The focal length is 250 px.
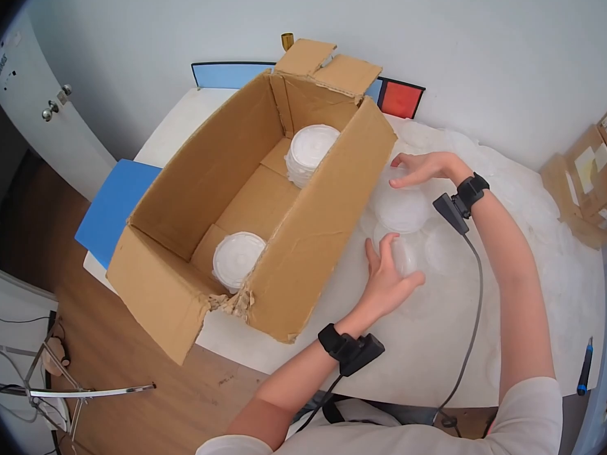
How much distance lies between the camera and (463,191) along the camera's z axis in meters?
0.30

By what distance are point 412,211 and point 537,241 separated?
0.30 meters

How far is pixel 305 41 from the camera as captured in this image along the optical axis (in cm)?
34.0

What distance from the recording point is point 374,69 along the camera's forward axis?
322 mm

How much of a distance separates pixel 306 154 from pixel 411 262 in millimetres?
229

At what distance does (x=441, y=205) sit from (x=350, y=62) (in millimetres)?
270

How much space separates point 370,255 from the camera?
0.37 meters

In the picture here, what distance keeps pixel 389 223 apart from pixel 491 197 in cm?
17.1

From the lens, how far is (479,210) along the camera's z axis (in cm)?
28.4

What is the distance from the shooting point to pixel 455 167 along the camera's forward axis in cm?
30.9

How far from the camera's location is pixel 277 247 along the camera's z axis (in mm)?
241

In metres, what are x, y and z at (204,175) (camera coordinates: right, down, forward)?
(-0.155, -0.080, 0.365)

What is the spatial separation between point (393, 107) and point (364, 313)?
0.49m

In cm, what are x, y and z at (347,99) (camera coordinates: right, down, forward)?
(6.0, -18.9, 33.2)

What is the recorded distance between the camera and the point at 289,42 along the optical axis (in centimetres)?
39.4

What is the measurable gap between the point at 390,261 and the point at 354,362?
0.506 ft

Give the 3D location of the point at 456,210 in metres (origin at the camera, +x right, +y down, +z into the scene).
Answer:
(0.231, -0.026, 0.330)

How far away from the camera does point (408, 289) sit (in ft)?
0.93
